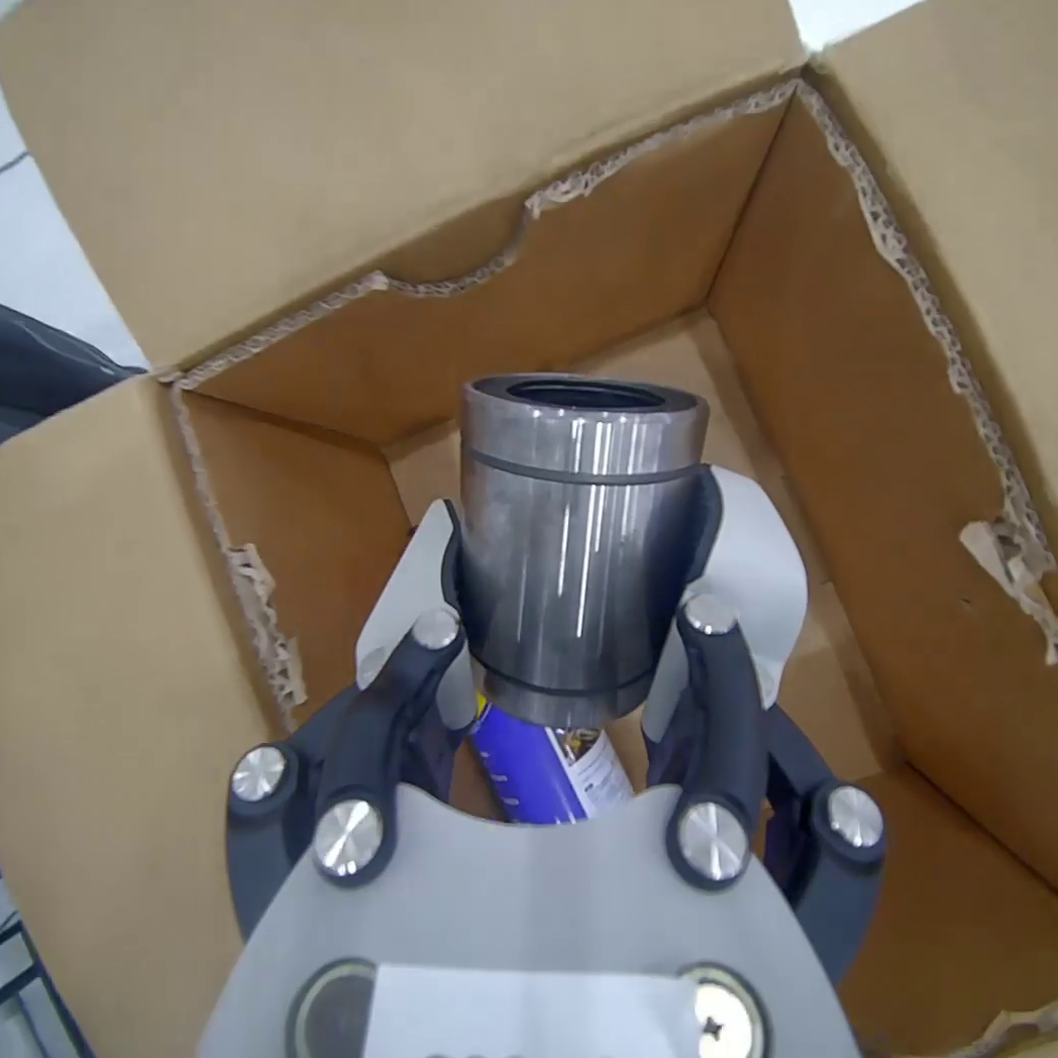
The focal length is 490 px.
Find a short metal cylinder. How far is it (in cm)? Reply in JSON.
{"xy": [580, 538], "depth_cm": 8.4}
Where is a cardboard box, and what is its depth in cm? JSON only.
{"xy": [831, 395], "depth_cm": 19.7}
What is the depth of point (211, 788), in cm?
14.7
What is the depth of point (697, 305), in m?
0.275
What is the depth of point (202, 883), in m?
0.146
